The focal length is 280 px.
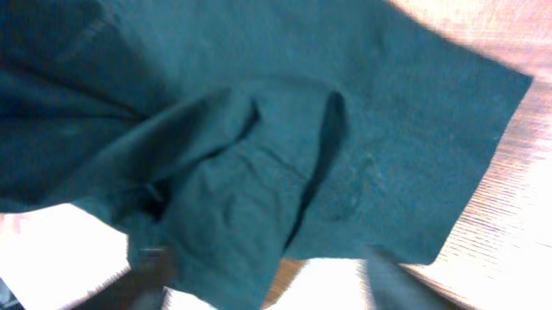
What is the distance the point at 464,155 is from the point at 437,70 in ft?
0.18

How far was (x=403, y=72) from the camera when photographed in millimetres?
184

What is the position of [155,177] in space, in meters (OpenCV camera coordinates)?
(-0.111, 0.022, 0.264)

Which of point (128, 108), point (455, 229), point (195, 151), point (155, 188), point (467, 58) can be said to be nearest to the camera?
point (467, 58)

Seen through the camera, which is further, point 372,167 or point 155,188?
point 155,188

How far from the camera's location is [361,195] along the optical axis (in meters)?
0.18

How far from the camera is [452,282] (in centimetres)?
18.8

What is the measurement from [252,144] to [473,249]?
170 mm

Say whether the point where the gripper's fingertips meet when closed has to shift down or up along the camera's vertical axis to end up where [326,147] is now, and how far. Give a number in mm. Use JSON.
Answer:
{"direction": "up", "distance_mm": 39}

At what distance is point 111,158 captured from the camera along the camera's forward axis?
0.24m

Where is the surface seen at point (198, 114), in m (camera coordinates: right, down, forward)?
(-0.066, -0.035, 0.247)

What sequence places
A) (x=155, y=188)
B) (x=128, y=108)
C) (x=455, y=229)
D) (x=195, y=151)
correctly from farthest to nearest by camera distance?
(x=128, y=108)
(x=155, y=188)
(x=195, y=151)
(x=455, y=229)

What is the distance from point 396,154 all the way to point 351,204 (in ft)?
0.14

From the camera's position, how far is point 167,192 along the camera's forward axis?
0.27 m

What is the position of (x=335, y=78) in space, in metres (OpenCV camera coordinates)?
(0.044, -0.054, 0.198)

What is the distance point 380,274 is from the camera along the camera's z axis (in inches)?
2.87

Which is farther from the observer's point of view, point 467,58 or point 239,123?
point 239,123

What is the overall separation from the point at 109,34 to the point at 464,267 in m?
0.41

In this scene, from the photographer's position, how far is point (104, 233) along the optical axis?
16.33 inches

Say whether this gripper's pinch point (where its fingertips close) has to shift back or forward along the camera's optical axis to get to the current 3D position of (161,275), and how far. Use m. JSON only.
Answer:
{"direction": "back", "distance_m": 0.020}

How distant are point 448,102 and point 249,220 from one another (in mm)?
163

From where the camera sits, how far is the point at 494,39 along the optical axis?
0.17 m

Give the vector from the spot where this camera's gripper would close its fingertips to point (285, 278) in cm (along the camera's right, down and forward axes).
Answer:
(1.2, 7.9, 16.0)

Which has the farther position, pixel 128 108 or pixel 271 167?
pixel 128 108

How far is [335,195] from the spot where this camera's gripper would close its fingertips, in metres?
0.11

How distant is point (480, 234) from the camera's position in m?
0.18

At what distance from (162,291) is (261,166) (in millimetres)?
151
